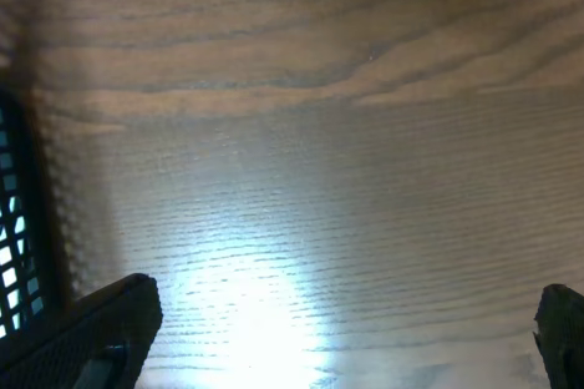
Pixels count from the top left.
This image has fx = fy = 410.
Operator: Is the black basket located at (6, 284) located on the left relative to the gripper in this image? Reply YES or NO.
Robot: YES
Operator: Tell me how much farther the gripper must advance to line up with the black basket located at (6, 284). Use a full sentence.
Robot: In the pointing direction, the distance still to close between the jaws and the black basket located at (6, 284) is 9.6 cm.
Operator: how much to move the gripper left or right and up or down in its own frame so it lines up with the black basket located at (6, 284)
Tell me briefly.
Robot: Move 18.3 cm left and 7.9 cm down.
